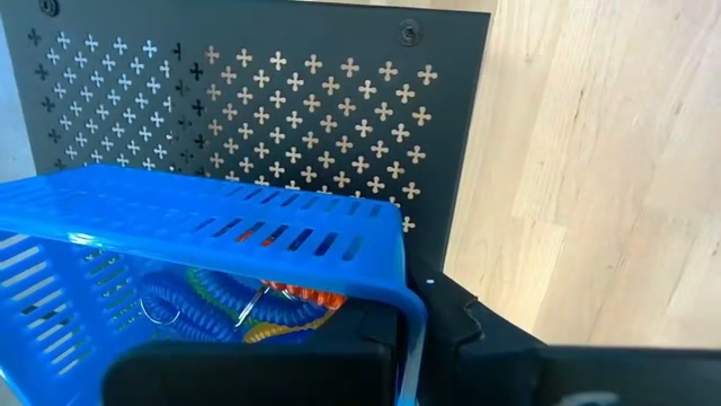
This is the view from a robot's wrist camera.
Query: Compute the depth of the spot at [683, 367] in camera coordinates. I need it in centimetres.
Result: 3.5 cm
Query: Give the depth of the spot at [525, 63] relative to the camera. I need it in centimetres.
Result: 26.8 cm
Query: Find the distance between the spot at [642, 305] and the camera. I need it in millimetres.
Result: 302 mm
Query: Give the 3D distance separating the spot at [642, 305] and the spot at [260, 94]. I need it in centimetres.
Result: 34.0 cm
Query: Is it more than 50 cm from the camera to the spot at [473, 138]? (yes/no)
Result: no
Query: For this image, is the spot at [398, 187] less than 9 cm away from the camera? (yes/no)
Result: no
